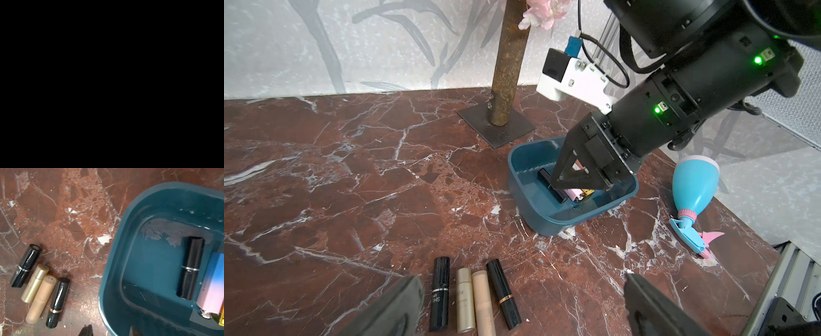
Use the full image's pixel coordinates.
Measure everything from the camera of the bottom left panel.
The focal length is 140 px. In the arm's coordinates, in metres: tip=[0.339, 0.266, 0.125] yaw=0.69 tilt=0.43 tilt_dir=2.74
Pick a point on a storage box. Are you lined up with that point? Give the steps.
Storage box: at (129, 217)
Spot straight below the gripper: (126, 284)
Gap right in the picture ≈ 0.008 m
Gap up in the picture ≈ 0.082 m
Picture right, in the arm's axes = (cos(yaw), sin(yaw)) = (cos(0.69), sin(0.69)) = (0.771, 0.637)
Picture up, in the arm's axes = (-sin(yaw), cos(yaw)) = (-0.637, 0.771)
Move = gap right × picture right + gap up × picture up = 0.008 × (0.771, 0.637) + 0.082 × (-0.637, 0.771) = (-0.046, 0.068) m
Goal = tip + move = (0.339, 0.266) + (-0.046, 0.068) = (0.293, 0.334) m
Length of the move = √((-0.046)² + 0.068²) = 0.082 m
Lined up (within 0.02 m)? 0.082 ≥ 0.02, so no
